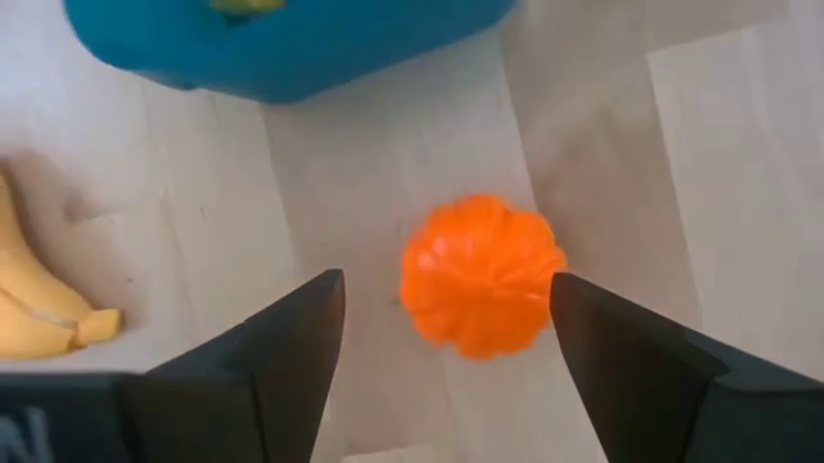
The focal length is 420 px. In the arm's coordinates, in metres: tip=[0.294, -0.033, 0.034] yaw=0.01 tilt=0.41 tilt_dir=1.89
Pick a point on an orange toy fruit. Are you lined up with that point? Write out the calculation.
Orange toy fruit: at (480, 273)
Going straight down, the gripper lands at: (451, 295)
Offset right in the image ≈ 0.008 m
Offset up in the image ≈ 0.007 m
Image right, in the arm's axes = (cos(yaw), sin(yaw)) = (cos(0.01), sin(0.01)) = (1.000, 0.010)
Image up, in the arm's axes = (-sin(yaw), cos(yaw)) = (-0.010, 1.000)
Move = offset right * image right + offset up * image up = 0.008 * (1.000, 0.010) + 0.007 * (-0.010, 1.000) = (0.008, 0.007) m
New position = tip + move = (0.294, -0.033) + (0.008, 0.007) = (0.302, -0.026) m
Distance to move = sqrt(0.008^2 + 0.007^2) = 0.011 m
Lined up (within 0.02 m)? 0.011 < 0.02, so yes
